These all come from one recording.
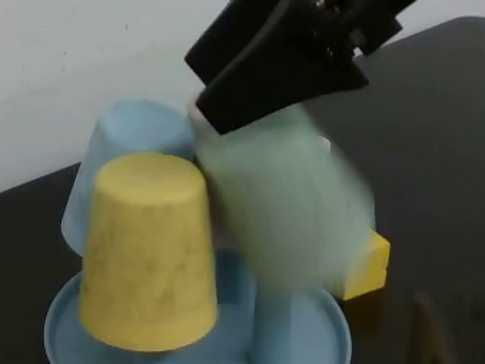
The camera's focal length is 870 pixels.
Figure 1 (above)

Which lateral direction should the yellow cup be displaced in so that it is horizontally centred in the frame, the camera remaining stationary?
right

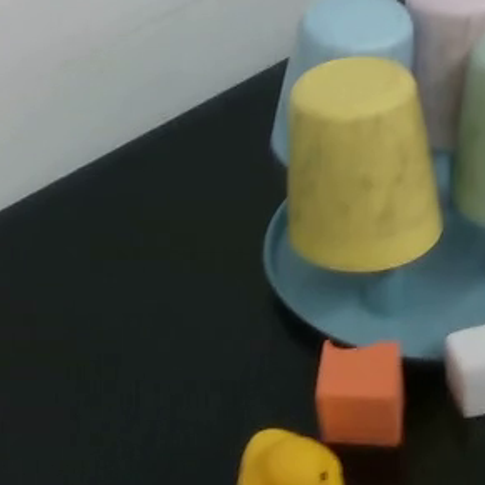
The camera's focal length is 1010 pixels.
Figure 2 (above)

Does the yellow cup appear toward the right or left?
right

